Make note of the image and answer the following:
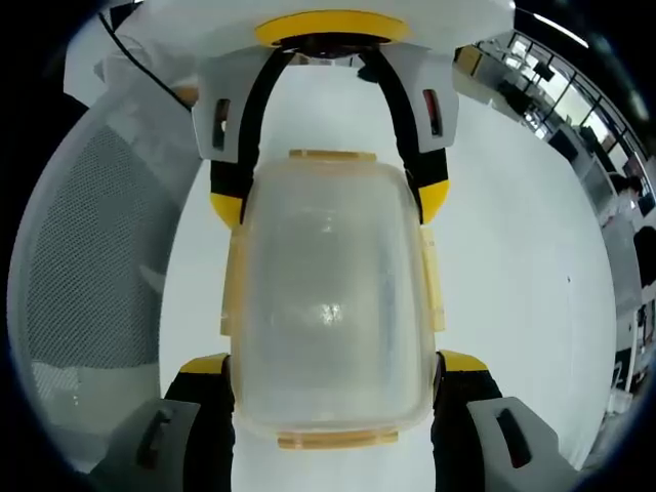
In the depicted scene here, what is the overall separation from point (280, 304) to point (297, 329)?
0.02 metres

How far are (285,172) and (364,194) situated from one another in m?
0.07

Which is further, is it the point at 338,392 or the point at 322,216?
the point at 322,216

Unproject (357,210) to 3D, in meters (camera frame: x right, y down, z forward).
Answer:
(0.021, -0.034, 0.173)

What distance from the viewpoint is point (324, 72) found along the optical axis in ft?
1.11

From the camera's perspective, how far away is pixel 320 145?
243 mm

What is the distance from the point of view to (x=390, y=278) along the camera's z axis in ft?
0.52

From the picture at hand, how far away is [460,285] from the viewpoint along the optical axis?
190mm

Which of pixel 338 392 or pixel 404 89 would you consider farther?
pixel 338 392

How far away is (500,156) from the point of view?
0.29 meters

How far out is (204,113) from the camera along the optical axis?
0.232 feet

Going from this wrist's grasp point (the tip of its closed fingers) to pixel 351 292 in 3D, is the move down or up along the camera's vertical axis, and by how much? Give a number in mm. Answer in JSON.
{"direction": "up", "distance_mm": 26}

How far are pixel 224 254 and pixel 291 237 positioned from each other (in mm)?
73

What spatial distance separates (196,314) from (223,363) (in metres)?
0.10

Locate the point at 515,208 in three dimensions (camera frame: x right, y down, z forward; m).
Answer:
(0.284, -0.068, 0.241)

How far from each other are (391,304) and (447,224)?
126mm

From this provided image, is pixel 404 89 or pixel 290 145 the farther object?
pixel 290 145

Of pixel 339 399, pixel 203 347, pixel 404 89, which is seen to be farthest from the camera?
pixel 203 347

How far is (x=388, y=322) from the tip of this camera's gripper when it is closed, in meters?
0.04

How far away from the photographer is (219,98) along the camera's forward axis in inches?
2.61

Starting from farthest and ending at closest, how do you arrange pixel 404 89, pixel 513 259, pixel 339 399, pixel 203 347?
pixel 513 259 → pixel 203 347 → pixel 339 399 → pixel 404 89

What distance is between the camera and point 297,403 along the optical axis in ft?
0.40

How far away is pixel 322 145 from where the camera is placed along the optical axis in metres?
0.24

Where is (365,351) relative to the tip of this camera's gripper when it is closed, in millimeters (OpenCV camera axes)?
(13, 14, 12)

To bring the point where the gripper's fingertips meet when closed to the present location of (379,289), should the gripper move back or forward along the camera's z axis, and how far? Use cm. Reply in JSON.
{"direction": "forward", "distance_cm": 2.8}

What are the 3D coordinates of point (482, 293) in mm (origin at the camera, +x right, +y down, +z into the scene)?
(160, 43, 188)

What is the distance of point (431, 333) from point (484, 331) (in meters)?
0.10
